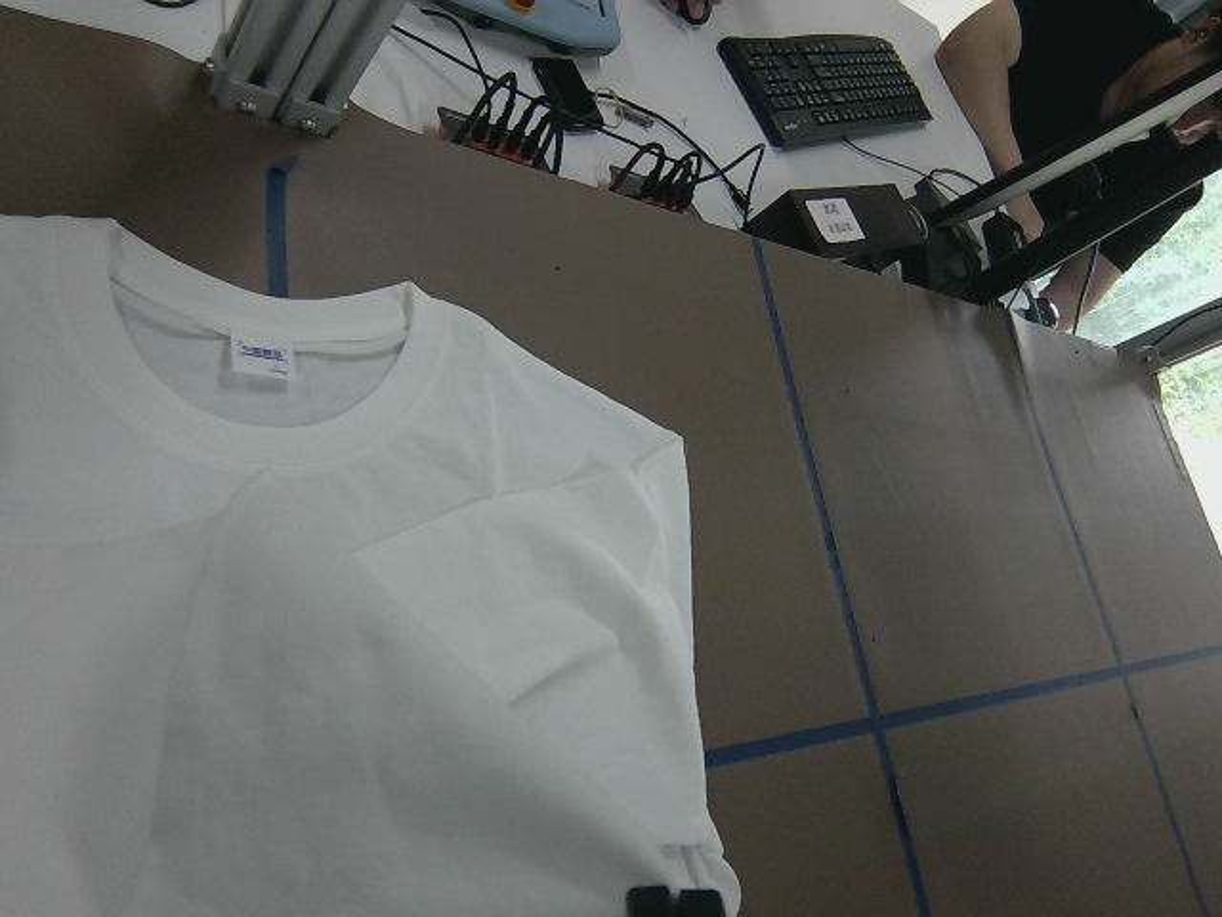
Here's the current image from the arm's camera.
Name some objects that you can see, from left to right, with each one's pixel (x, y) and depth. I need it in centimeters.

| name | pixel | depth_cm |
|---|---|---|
| black power strip | [453, 123] | 69.5 |
| black smartphone | [562, 85] | 82.0 |
| black keyboard | [812, 88] | 111.3 |
| black power adapter box | [860, 226] | 93.7 |

